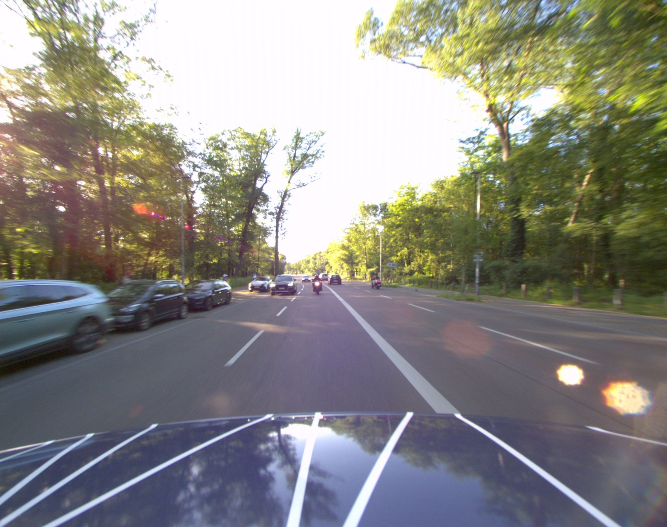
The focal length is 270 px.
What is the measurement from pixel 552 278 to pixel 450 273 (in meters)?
15.6

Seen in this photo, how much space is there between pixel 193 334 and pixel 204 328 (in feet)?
3.15

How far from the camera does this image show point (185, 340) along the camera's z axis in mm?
7130

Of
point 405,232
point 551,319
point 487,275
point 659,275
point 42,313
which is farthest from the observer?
point 405,232

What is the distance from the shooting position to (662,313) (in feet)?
33.6

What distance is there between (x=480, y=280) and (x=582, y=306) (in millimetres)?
13988

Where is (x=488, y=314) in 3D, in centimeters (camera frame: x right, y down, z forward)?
(593, 198, 1081)

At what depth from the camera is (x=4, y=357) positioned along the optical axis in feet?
13.1

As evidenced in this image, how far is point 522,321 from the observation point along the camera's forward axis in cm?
917

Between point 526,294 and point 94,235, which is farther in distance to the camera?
point 94,235

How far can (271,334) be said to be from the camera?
763cm

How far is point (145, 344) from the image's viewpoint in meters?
6.81

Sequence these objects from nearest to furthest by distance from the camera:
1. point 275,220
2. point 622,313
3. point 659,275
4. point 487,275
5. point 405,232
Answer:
point 622,313, point 659,275, point 487,275, point 275,220, point 405,232

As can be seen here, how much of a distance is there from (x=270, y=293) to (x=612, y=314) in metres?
22.2

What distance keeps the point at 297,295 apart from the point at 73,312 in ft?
54.5

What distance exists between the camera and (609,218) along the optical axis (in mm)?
16054

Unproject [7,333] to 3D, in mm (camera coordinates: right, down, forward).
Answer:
(-5299, 1121, 4059)

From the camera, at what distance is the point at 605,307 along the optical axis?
40.6 feet

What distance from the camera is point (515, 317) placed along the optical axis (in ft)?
32.9

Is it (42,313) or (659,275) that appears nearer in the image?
(42,313)

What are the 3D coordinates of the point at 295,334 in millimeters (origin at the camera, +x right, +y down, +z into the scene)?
(-1132, 2032, 7690)

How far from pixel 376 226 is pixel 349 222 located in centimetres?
914

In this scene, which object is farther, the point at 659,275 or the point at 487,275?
the point at 487,275
